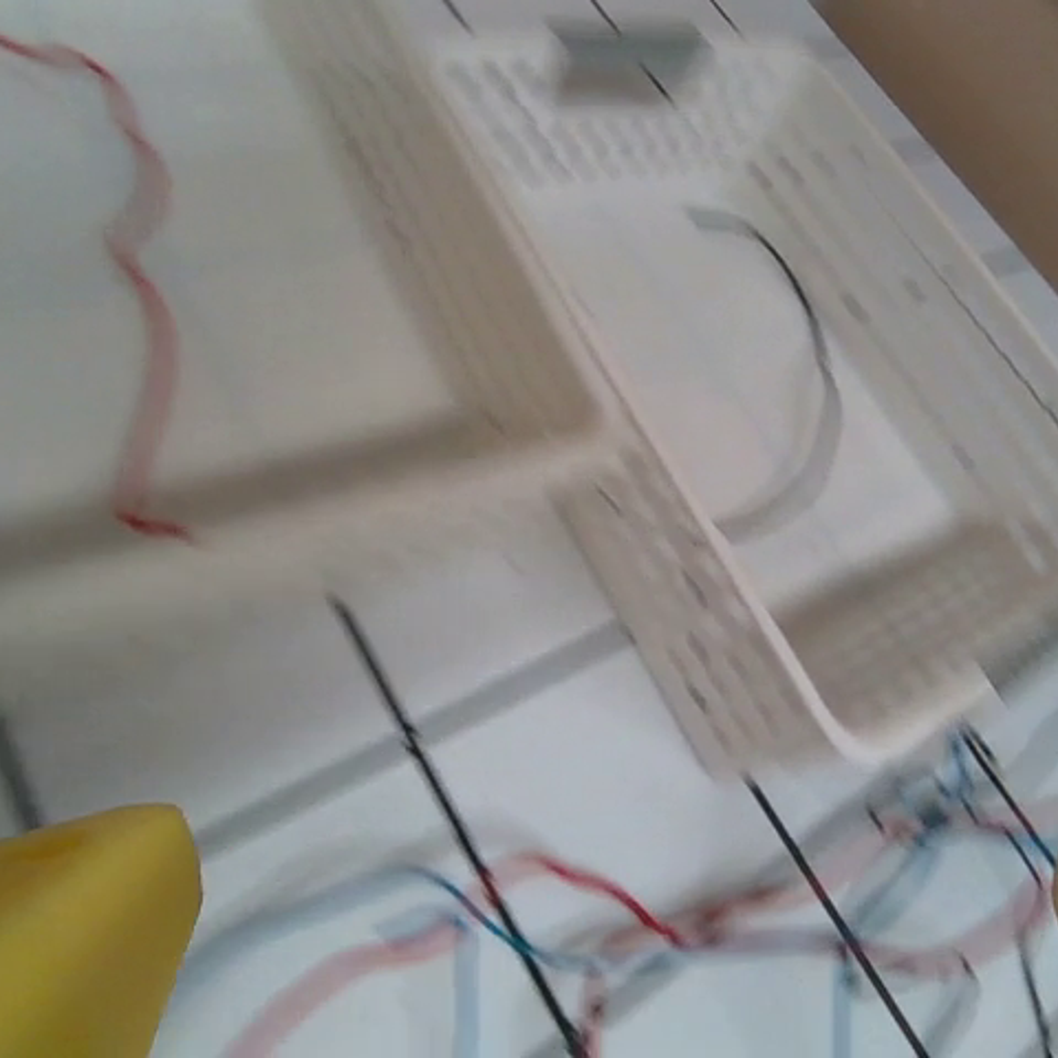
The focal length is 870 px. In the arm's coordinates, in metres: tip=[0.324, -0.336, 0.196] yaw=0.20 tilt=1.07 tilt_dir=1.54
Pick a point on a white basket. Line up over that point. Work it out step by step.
White basket: pixel (986, 516)
Spot straight below the gripper: (369, 988)
Offset right in the picture ≈ 0.250 m
Offset up in the picture ≈ 0.202 m
Picture right, in the arm's axes = (cos(yaw), sin(yaw)) = (cos(0.20), sin(0.20)) = (0.980, 0.199)
Picture up, in the arm's axes = (-sin(yaw), cos(yaw)) = (-0.199, 0.980)
Move = offset right × picture right + offset up × picture up = 0.250 × (0.980, 0.199) + 0.202 × (-0.199, 0.980) = (0.205, 0.248) m
New position = tip + move = (0.324, -0.336) + (0.205, 0.248) = (0.529, -0.088) m
Length of the move = √(0.205² + 0.248²) = 0.322 m
Already lined up (within 0.02 m)? 0.322 ≥ 0.02, so no
